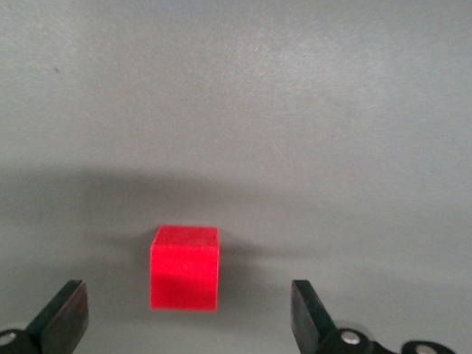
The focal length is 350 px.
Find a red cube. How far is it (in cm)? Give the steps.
Position in the image: (183, 251)
Edge pixels: (151, 267), (218, 269)
Span in pixels = √((218 − 151)² + (269 − 267)²) = 67 px
Physical span ≈ 3.3 cm
Distance = focal length × physical span / span in pixels = 350 × 3.3 / 67 = 17.2 cm
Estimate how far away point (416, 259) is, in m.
0.21
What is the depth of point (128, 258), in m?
0.21
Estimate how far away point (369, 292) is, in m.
0.22
